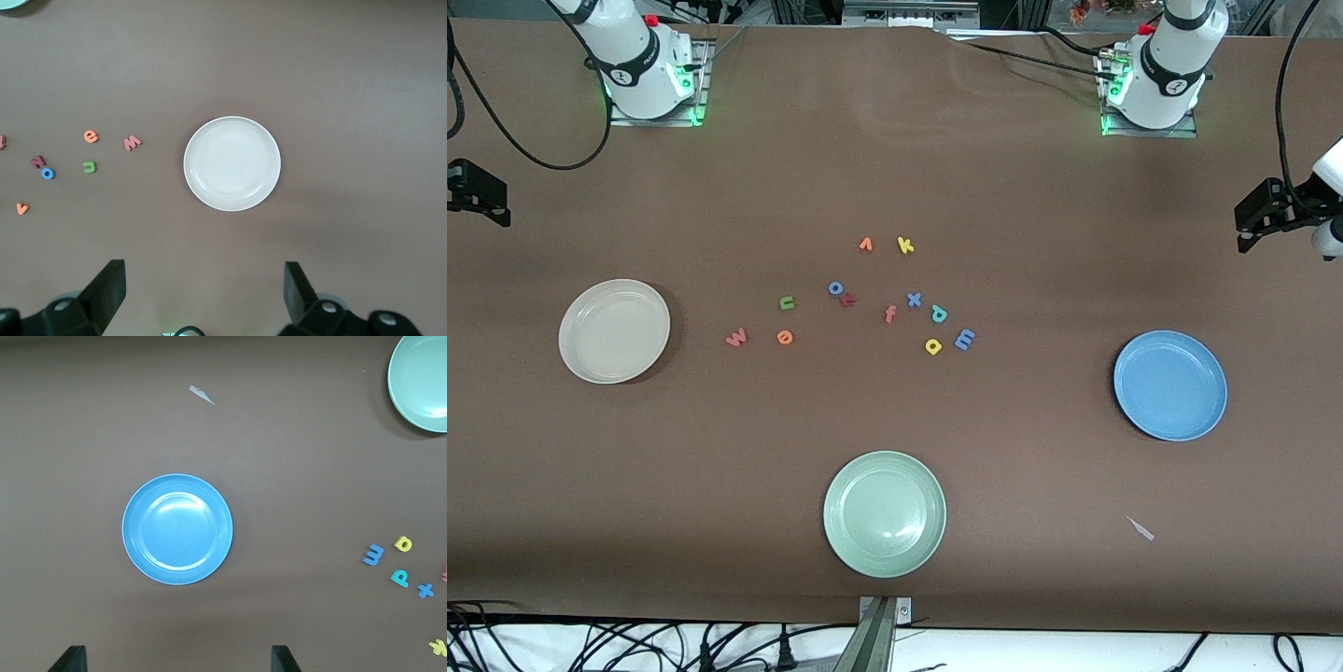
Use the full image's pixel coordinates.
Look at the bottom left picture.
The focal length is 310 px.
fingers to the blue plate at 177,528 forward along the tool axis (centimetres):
41.6
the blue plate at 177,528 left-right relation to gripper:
left
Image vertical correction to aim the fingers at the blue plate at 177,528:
up
